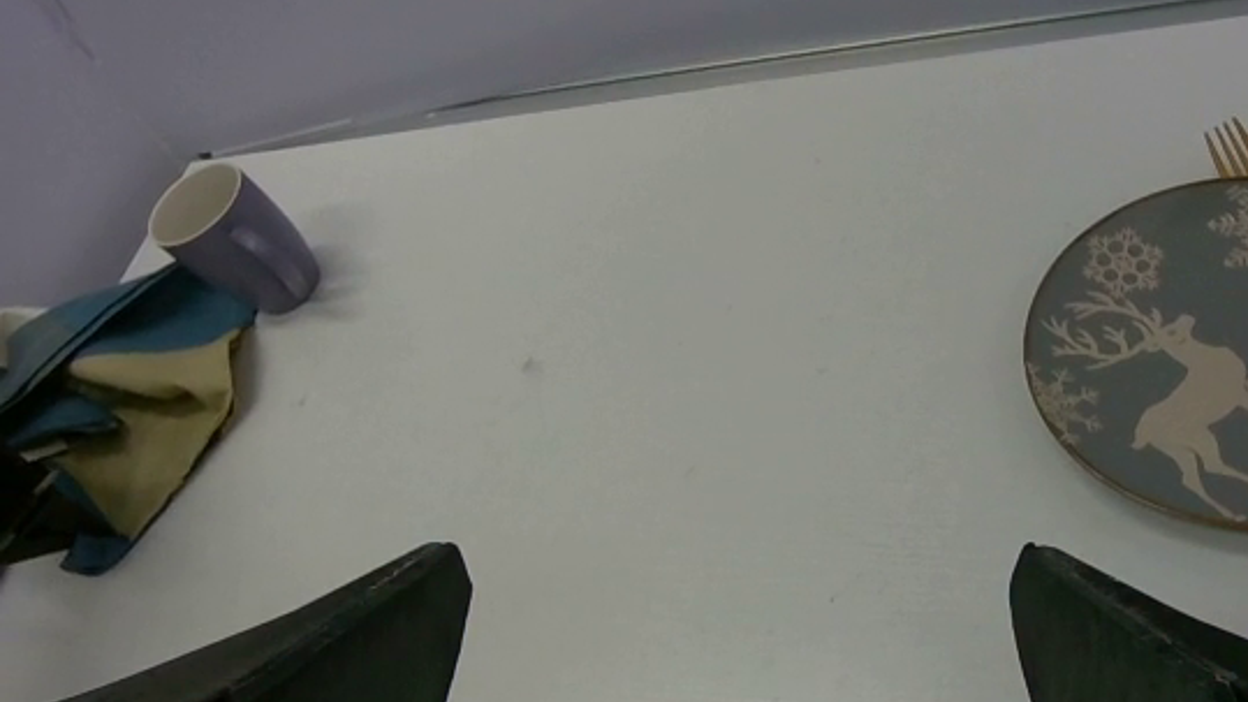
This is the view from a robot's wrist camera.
1. Which side edge, right or left, could the mug reach with the shorter sideways trip?
left
2. Where, right or left, would the mug be in a top-bottom flipped copy of the picture?
left
